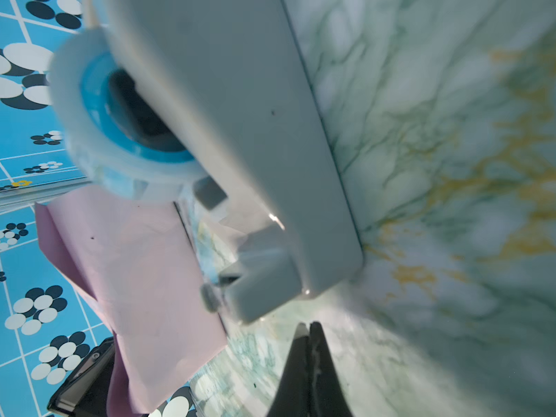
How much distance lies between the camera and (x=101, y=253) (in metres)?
0.210

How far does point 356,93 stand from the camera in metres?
0.065

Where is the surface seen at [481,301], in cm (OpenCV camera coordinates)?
(5.2, 2.2, 5.4)

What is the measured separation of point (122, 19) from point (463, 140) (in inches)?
3.11

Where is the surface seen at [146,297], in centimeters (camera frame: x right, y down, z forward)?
(-11.2, 7.2, 21.6)

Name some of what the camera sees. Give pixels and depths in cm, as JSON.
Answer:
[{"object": "tape dispenser", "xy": [243, 144], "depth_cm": 6.0}]

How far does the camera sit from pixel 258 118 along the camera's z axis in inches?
2.45

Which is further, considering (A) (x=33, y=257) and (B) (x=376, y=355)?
(A) (x=33, y=257)

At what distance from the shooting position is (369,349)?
0.089 meters

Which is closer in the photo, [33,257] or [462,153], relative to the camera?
[462,153]

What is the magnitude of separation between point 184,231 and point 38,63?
15.21 inches

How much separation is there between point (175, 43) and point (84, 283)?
0.734 feet

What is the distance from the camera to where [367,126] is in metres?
0.065

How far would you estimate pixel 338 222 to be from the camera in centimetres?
6.9

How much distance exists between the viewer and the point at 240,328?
0.642 ft

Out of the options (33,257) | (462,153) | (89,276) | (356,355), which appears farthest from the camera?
(33,257)

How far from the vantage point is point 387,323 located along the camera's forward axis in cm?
7.9

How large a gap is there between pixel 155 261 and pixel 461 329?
23.3 centimetres
